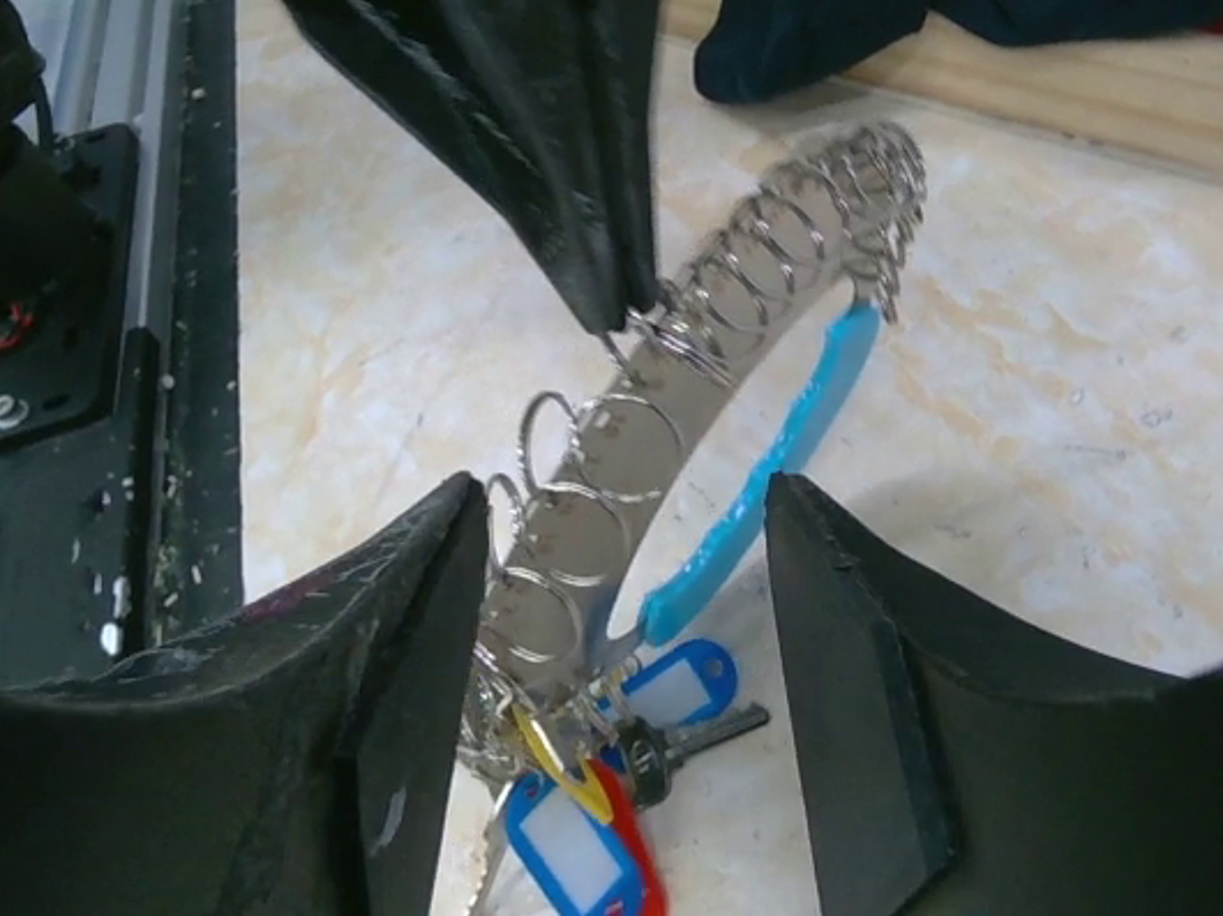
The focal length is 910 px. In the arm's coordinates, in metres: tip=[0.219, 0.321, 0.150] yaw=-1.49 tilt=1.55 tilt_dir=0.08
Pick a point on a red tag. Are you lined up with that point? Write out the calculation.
Red tag: pixel (626, 824)
Spot straight below the gripper: (695, 742)
Offset right in the picture ≈ -0.018 m
Offset up in the picture ≈ -0.023 m
Picture right, in the arm's axes = (cos(yaw), sin(yaw)) = (cos(-1.49), sin(-1.49)) = (0.081, -0.997)
Picture up, in the arm's axes = (-sin(yaw), cos(yaw)) = (0.997, 0.081)
Move = offset right × picture right + offset up × picture up = -0.018 × (0.081, -0.997) + (-0.023) × (0.997, 0.081) = (-0.024, 0.016) m
Goal = tip + move = (0.219, 0.321) + (-0.024, 0.016) = (0.195, 0.337) m
Distance to move = √((-0.024)² + 0.016²) = 0.029 m
Lined up (within 0.02 m)? 0.029 ≥ 0.02, so no
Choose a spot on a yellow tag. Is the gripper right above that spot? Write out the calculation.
Yellow tag: pixel (587, 790)
Spot straight below the gripper: (695, 742)
Offset right in the picture ≈ -0.024 m
Offset up in the picture ≈ -0.020 m
Picture right, in the arm's axes = (cos(yaw), sin(yaw)) = (cos(-1.49), sin(-1.49)) = (0.081, -0.997)
Picture up, in the arm's axes = (-sin(yaw), cos(yaw)) = (0.997, 0.081)
Move = offset right × picture right + offset up × picture up = -0.024 × (0.081, -0.997) + (-0.020) × (0.997, 0.081) = (-0.022, 0.022) m
Goal = tip + move = (0.219, 0.321) + (-0.022, 0.022) = (0.197, 0.343) m
Distance to move = √((-0.022)² + 0.022²) = 0.031 m
Lined up (within 0.02 m)? 0.031 ≥ 0.02, so no
